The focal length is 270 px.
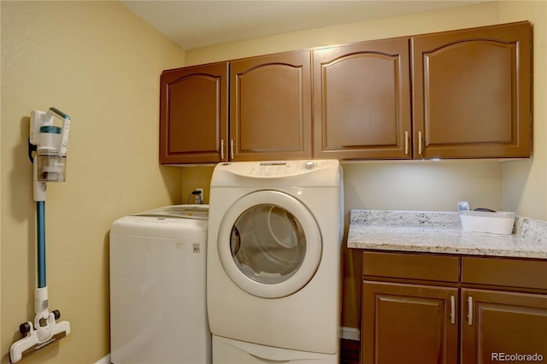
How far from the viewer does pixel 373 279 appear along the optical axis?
4.56 feet

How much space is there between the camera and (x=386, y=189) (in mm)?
2002

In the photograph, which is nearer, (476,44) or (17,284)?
(17,284)

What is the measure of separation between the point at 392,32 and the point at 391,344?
6.72 ft

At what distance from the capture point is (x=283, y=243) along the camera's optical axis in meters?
1.49

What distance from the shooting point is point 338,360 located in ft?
4.64

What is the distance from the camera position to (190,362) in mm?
1497

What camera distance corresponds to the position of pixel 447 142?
1.57m

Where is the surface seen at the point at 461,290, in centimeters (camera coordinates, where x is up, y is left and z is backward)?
(-52, -90, -128)

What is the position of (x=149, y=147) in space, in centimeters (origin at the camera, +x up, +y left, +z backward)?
(26, 95, -203)

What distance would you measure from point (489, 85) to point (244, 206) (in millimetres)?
1542

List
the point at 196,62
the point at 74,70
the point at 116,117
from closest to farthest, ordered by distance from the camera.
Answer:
1. the point at 74,70
2. the point at 116,117
3. the point at 196,62

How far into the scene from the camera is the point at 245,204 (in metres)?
1.47

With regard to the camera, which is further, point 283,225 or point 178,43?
point 178,43

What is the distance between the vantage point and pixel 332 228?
4.41 feet

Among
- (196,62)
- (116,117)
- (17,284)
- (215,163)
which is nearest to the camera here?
(17,284)

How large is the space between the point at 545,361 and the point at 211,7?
8.77 feet

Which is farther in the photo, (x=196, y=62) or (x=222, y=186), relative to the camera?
(x=196, y=62)

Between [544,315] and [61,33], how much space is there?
8.86 ft

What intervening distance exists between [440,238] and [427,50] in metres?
1.10

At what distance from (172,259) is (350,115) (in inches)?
54.6

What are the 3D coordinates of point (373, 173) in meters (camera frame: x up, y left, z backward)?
(0.06, -0.76, -2.03)

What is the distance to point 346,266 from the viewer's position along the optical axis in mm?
2061
